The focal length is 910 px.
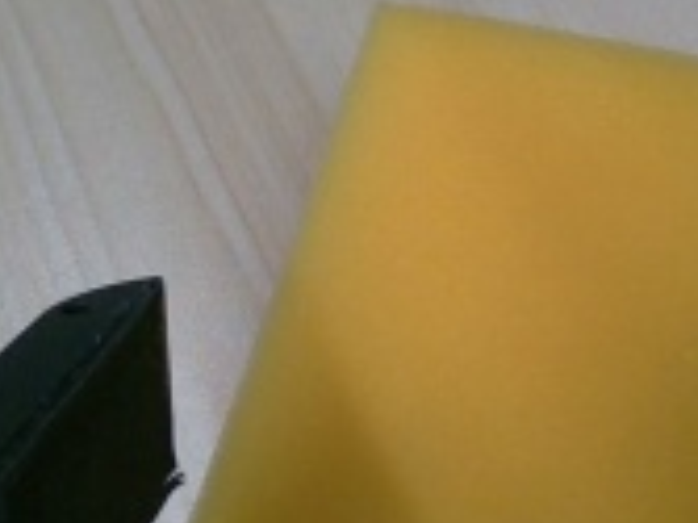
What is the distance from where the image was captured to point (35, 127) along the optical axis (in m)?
0.181

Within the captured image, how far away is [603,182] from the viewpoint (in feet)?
0.417

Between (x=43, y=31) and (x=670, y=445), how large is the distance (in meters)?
0.146

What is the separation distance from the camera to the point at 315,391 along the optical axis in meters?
0.123

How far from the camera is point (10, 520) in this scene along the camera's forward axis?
66 millimetres

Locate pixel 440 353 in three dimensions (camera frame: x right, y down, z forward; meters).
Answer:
(0.013, 0.012, 0.122)

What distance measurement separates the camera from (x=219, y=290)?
16.2 centimetres

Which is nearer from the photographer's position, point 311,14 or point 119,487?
point 119,487

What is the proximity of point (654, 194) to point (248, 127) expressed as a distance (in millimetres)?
80

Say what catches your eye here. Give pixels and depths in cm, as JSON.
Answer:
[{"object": "sponge", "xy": [532, 407], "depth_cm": 11.8}]

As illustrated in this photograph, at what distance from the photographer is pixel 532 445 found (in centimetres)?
11.6

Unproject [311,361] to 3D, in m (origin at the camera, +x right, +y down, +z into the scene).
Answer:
(-0.005, 0.014, 0.125)

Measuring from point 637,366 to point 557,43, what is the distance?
0.051m

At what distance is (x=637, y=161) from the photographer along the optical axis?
12.7 centimetres

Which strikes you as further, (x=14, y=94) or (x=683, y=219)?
(x=14, y=94)

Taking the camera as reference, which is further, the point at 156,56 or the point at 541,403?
the point at 156,56

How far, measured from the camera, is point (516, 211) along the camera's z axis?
12.8 centimetres
